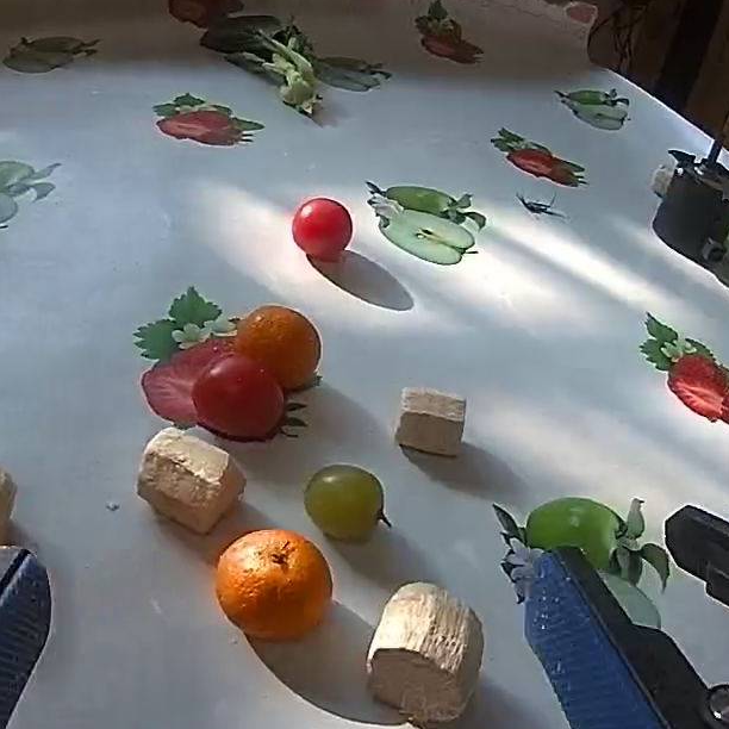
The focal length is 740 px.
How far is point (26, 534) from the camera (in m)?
0.24
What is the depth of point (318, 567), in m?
0.22
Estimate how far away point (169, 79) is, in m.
0.56
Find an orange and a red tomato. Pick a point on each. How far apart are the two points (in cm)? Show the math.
Orange: at (273, 579), depth ≈ 21.0 cm
Red tomato: at (234, 397), depth ≈ 27.4 cm
Offset across the image ≈ 5.3 cm
Depth offset = 27.4 - 21.0 = 6.4 cm
Distance = √(offset across the image² + depth offset²) = √(5.3² + 6.4²) = 8.3 cm
